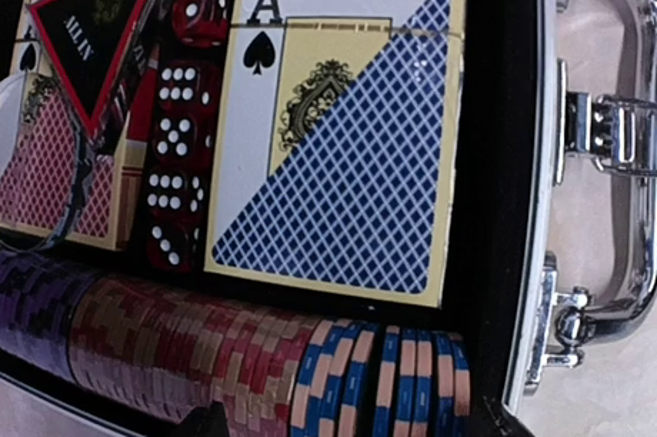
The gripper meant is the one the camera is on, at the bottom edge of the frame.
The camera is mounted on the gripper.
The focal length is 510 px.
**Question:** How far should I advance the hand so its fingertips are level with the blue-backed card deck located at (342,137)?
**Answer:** ~55 mm

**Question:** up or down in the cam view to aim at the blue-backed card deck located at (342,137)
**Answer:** up

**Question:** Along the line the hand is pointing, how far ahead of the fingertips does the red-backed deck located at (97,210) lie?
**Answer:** ~64 mm

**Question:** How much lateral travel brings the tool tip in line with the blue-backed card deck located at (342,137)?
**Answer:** 1 mm to the left

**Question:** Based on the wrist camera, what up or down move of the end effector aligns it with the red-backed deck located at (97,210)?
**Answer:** 15 mm up

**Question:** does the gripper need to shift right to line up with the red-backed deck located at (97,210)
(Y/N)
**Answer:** N

